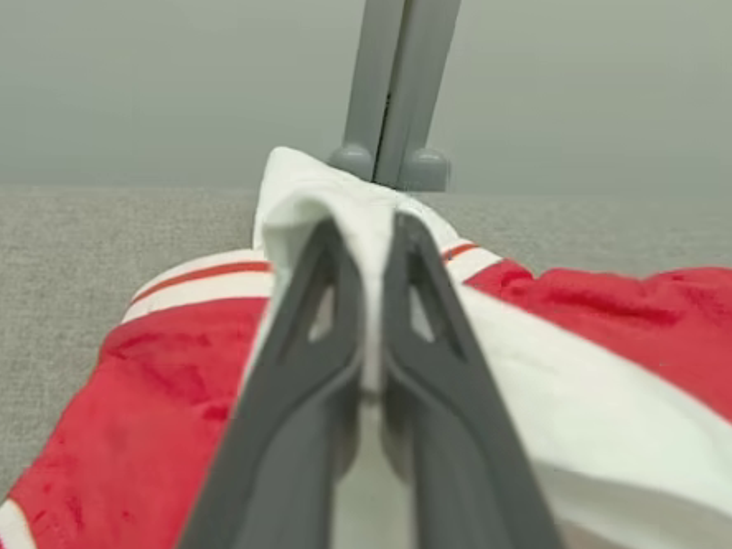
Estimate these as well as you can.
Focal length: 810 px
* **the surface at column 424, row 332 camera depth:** 3.5 inches
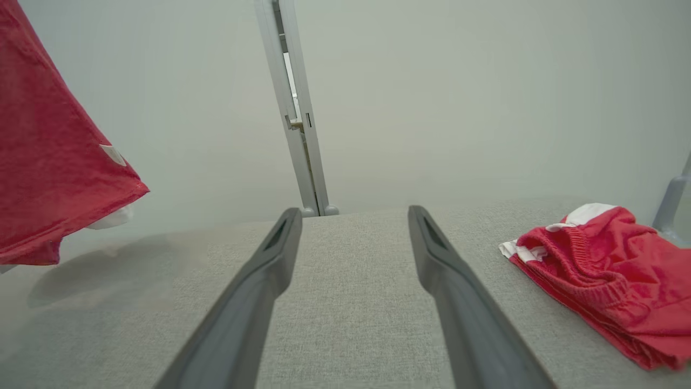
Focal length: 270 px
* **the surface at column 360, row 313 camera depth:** 9.9 inches
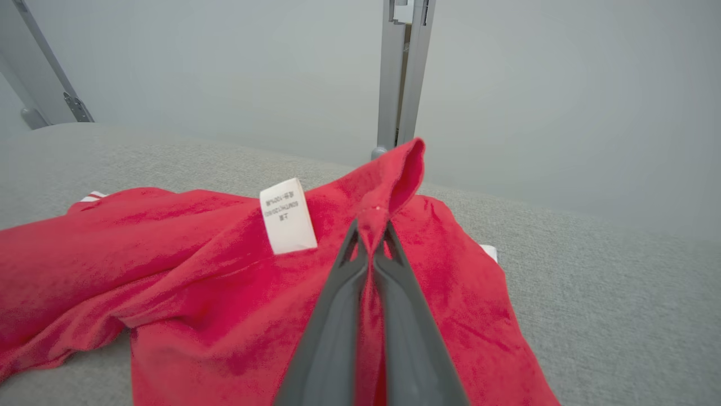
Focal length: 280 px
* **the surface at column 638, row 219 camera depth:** 20.1 inches
